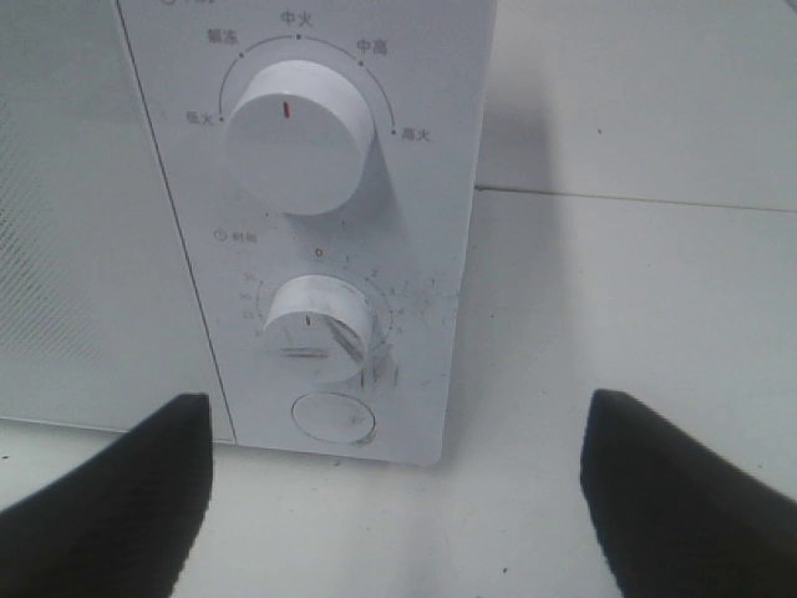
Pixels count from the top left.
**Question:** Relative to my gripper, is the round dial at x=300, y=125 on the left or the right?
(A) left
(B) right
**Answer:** A

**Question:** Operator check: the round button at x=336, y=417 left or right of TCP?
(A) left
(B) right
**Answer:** A

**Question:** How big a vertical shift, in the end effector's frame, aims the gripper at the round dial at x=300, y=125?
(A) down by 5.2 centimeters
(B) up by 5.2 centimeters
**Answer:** B

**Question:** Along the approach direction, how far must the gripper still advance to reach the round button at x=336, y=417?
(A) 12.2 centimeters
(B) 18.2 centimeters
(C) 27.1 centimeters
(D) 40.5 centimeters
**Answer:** A

